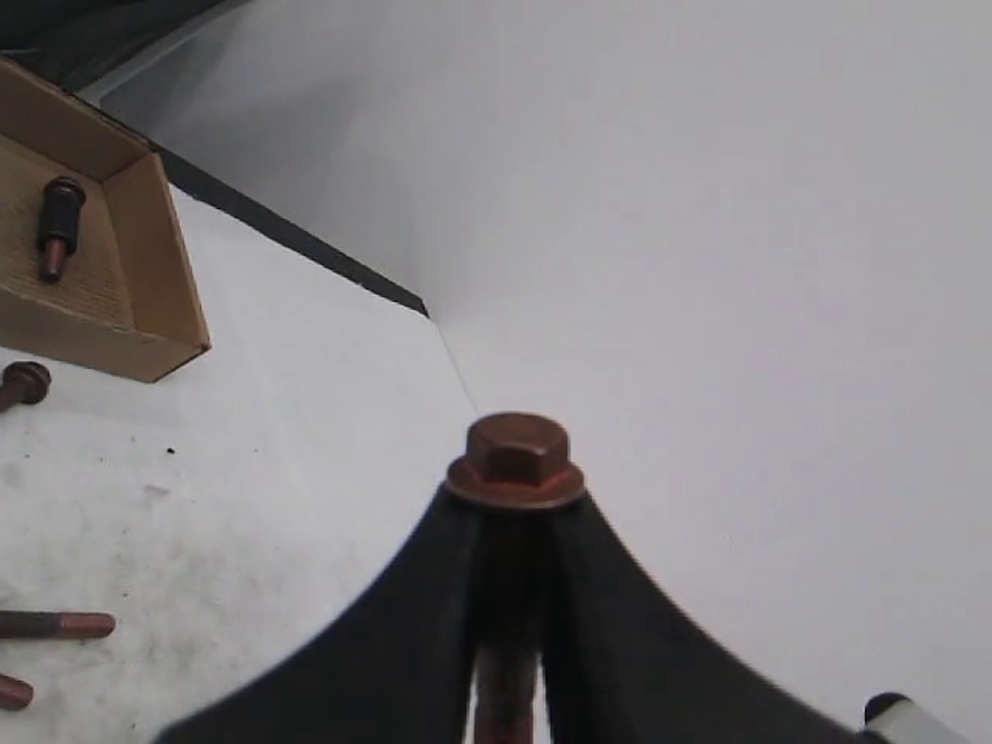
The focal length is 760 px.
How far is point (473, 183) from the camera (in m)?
0.925
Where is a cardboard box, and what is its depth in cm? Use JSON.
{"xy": [146, 298], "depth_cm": 44.3}
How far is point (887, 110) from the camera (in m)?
0.698
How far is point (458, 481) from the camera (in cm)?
10.8
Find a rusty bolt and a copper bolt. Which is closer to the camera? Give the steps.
Rusty bolt: pixel (515, 465), depth ~ 10.8 cm
Copper bolt: pixel (25, 386), depth ~ 33.8 cm
Comparison: 10.8 < 33.8
Closer: rusty bolt
